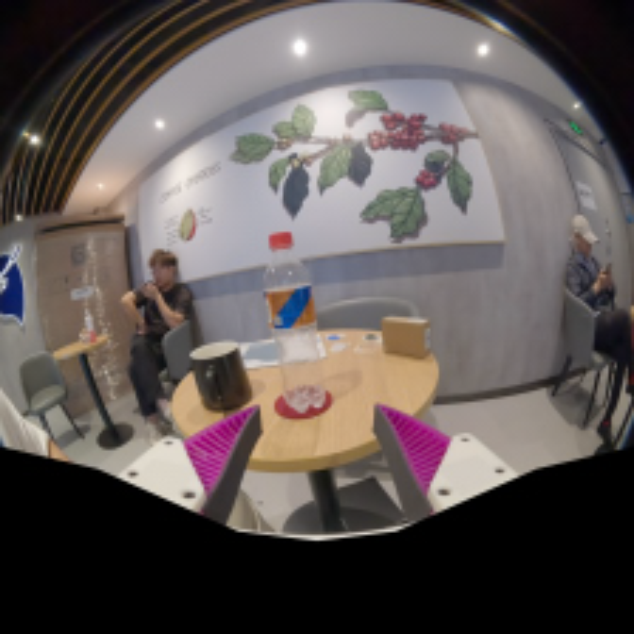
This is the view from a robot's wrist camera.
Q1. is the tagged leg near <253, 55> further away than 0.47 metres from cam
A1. no tagged leg visible

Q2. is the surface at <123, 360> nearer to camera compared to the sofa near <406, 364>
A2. not in view

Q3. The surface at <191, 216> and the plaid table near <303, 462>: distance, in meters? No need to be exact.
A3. not in the image

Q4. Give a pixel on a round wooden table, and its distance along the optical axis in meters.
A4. <355, 431>, 0.3 metres

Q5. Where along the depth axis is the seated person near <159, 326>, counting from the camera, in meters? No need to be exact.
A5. 1.6 metres

